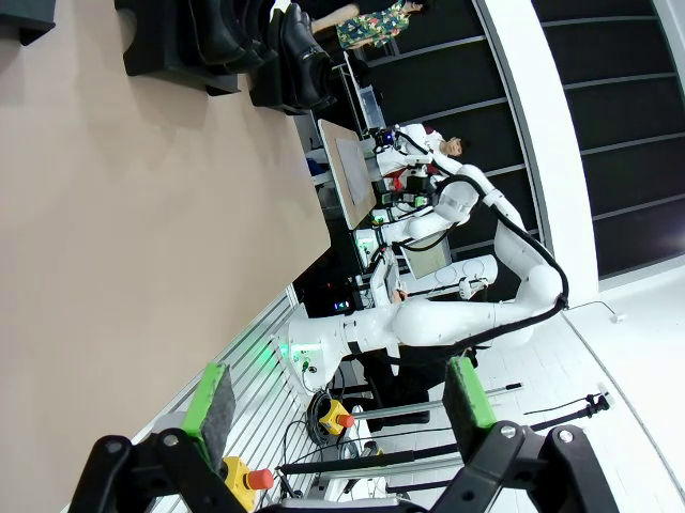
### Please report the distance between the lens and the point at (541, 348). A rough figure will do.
3.5 m

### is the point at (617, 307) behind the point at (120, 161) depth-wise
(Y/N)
Y

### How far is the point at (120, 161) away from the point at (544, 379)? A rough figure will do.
3.5 m

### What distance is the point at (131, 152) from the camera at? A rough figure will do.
0.4 m

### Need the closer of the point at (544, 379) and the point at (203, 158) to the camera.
The point at (203, 158)

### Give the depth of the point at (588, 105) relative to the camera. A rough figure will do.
3.5 m

